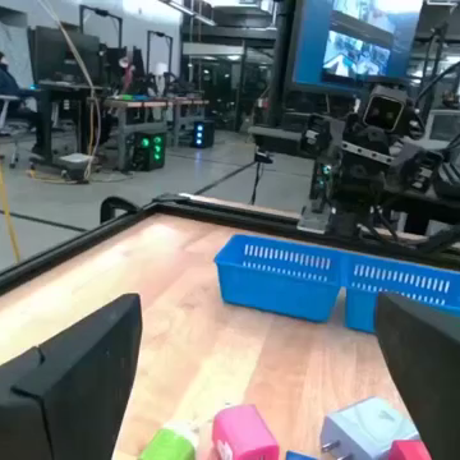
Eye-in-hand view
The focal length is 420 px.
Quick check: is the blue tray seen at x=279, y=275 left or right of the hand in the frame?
right
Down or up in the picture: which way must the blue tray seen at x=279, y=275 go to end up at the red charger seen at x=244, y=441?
down
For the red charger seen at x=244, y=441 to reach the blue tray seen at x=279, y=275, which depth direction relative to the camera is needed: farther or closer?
farther
